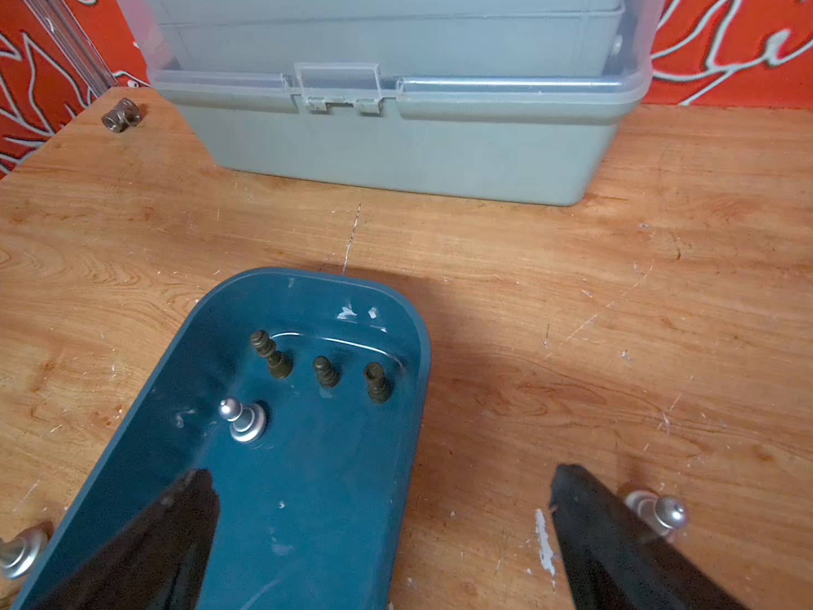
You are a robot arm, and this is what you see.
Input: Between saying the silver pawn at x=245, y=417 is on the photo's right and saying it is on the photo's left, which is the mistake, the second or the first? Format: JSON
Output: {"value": "the first"}
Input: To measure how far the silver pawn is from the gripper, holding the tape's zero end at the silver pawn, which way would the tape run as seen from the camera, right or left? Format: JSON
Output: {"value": "right"}
